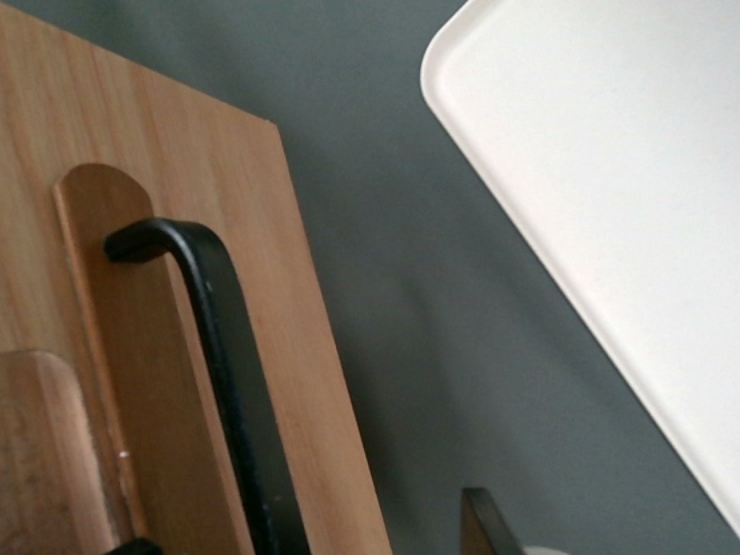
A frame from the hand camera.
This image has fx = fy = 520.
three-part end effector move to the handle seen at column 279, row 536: 0.2in left, 0.0in down, 0.9in back
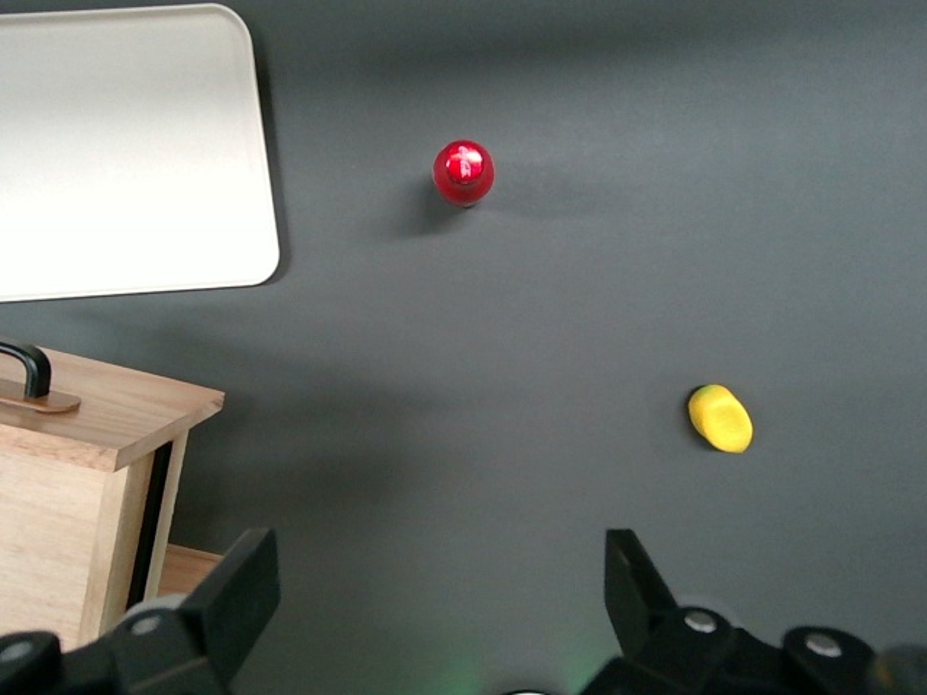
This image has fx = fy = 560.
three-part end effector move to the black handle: 10.3in left, 0.7in up, 7.5in forward
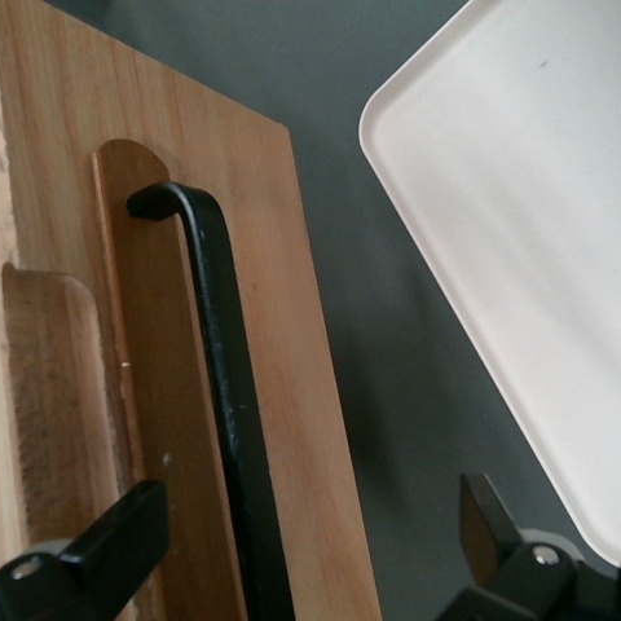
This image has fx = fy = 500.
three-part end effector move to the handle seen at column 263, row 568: 0.4in left, 0.4in down, 1.1in back
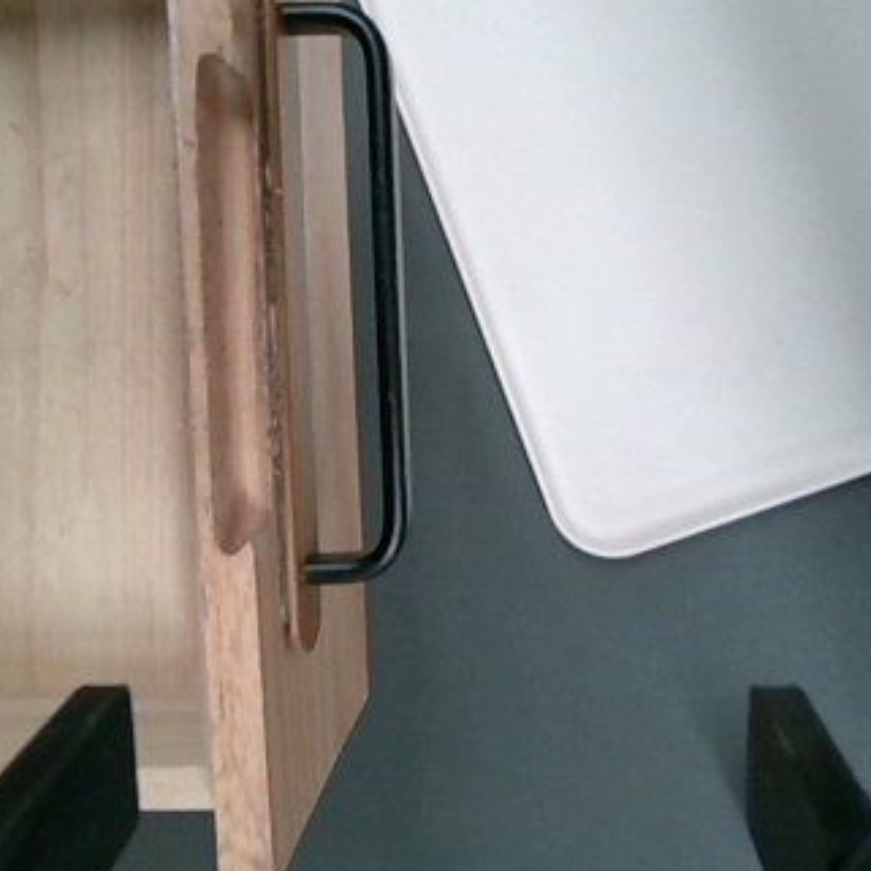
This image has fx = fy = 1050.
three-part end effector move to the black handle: 1.7in left, 5.0in up, 6.0in forward
